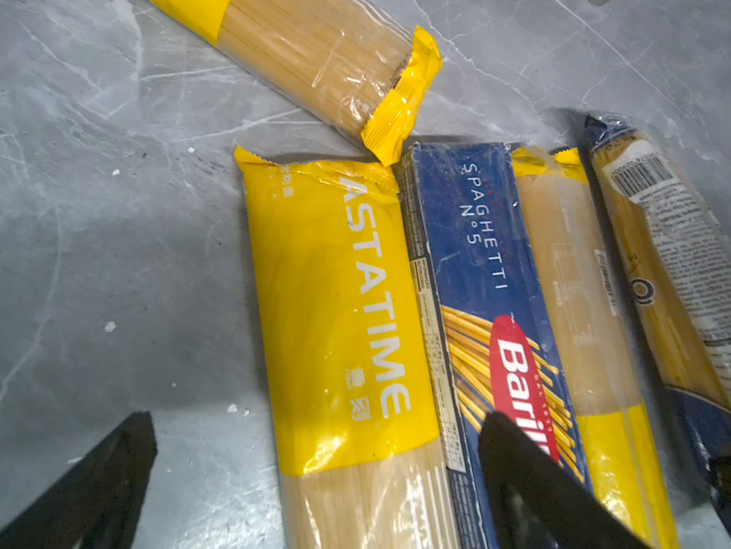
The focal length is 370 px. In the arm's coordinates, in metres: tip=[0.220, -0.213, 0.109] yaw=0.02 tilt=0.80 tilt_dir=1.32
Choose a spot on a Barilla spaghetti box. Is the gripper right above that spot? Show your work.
Barilla spaghetti box: pixel (495, 363)
Going straight down, the gripper lands at: (268, 394)
Gap right in the image ≈ 0.107 m
Gap up in the image ≈ 0.012 m
Image right, in the arm's axes = (cos(yaw), sin(yaw)) = (cos(0.02), sin(0.02)) = (1.000, 0.020)
Image up, in the arm's axes = (-sin(yaw), cos(yaw)) = (-0.020, 1.000)
Move = gap right × image right + gap up × image up = 0.107 × (1.000, 0.020) + 0.012 × (-0.020, 1.000) = (0.107, 0.014) m
Target = tip + move = (0.220, -0.213) + (0.107, 0.014) = (0.327, -0.199) m
Length of the move = √(0.107² + 0.014²) = 0.108 m
Lined up (within 0.02 m)? 0.108 ≥ 0.02, so no
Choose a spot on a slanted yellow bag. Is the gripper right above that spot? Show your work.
Slanted yellow bag: pixel (365, 493)
Going straight down, the gripper lands at: (268, 394)
Gap right in the image ≈ 0.042 m
Gap up in the image ≈ -0.038 m
Image right, in the arm's axes = (cos(yaw), sin(yaw)) = (cos(0.02), sin(0.02)) = (1.000, 0.020)
Image up, in the arm's axes = (-sin(yaw), cos(yaw)) = (-0.020, 1.000)
Move = gap right × image right + gap up × image up = 0.042 × (1.000, 0.020) + (-0.038) × (-0.020, 1.000) = (0.043, -0.037) m
Target = tip + move = (0.220, -0.213) + (0.043, -0.037) = (0.263, -0.250) m
Length of the move = √(0.043² + (-0.037)²) = 0.057 m
Lined up (within 0.02 m)? 0.057 ≥ 0.02, so no
